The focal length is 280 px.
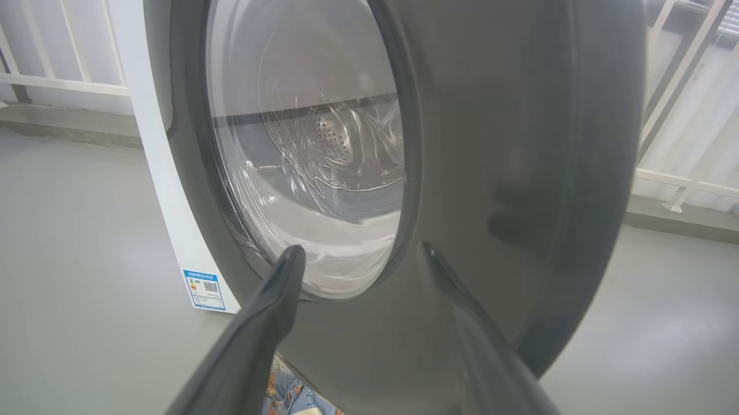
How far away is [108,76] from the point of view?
1.033 meters

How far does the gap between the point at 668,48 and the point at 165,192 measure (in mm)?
1501

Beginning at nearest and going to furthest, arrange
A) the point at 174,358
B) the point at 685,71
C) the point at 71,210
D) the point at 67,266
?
the point at 174,358
the point at 67,266
the point at 71,210
the point at 685,71

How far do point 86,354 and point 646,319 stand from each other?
126.6 cm

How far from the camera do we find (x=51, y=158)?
101.1 centimetres

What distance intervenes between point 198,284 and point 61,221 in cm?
55.8

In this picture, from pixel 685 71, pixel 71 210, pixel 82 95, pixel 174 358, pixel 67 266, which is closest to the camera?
pixel 174 358

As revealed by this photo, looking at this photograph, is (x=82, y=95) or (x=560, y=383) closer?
(x=560, y=383)

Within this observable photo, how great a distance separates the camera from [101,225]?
0.759 meters

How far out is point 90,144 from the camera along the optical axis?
3.724 feet

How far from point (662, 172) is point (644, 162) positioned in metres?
0.105

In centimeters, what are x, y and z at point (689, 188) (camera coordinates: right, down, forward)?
(130.1, -6.7, 109.7)

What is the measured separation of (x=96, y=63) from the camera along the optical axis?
100.9cm

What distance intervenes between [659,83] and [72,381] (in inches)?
69.70

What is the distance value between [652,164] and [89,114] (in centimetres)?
233.6

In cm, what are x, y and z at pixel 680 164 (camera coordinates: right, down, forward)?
(125.2, -16.3, 108.9)

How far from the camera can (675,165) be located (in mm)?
1097

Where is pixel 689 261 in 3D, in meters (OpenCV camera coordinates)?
(1.197, 0.210, 1.010)

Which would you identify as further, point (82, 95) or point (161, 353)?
point (82, 95)

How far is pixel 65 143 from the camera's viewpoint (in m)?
1.126

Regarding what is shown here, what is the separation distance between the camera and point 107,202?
0.847m

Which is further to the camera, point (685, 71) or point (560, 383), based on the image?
point (685, 71)

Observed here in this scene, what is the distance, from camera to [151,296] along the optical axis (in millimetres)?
606
